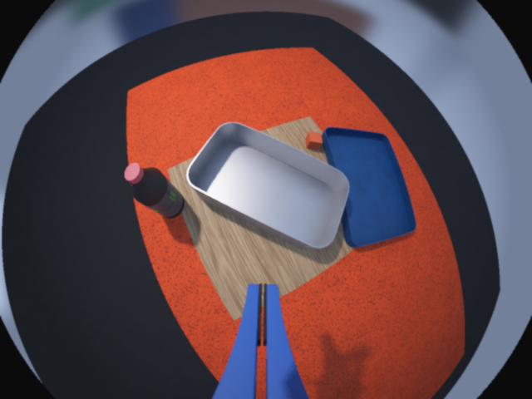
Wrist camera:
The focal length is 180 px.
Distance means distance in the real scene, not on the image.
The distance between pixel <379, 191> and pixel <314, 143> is 241 mm.
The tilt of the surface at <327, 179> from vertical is 1 deg.
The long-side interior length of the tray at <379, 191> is 332 mm.
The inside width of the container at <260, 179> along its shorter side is 176 mm.
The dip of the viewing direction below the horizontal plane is 71 deg.
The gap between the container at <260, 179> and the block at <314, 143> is 72 mm.
